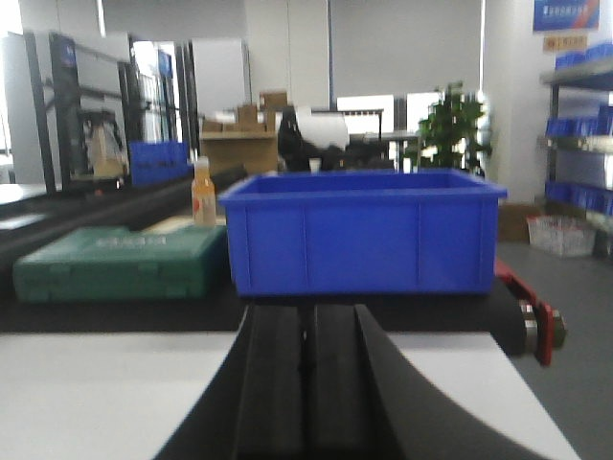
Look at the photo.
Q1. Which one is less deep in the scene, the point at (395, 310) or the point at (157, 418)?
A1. The point at (157, 418).

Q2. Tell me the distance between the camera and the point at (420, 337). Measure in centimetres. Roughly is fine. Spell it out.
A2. Seventy-three centimetres.

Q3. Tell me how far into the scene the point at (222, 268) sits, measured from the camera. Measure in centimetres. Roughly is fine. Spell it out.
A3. Ninety-four centimetres.

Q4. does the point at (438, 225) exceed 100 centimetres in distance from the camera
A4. No.

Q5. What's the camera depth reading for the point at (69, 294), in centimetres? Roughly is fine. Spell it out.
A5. Eighty-four centimetres.

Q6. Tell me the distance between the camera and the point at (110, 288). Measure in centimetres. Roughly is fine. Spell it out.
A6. Eighty-three centimetres.

